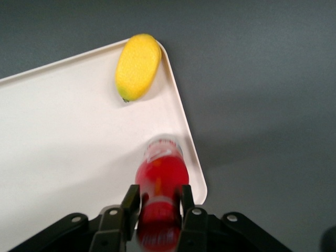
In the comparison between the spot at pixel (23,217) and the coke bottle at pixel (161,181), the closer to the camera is the coke bottle at pixel (161,181).
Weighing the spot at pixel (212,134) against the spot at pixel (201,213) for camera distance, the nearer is the spot at pixel (201,213).
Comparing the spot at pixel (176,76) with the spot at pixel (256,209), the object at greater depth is the spot at pixel (256,209).
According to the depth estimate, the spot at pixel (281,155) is 31.3 centimeters from the camera.
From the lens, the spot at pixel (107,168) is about 29.5 centimeters away.
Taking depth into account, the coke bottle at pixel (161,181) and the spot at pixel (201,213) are 4.5 centimeters apart.
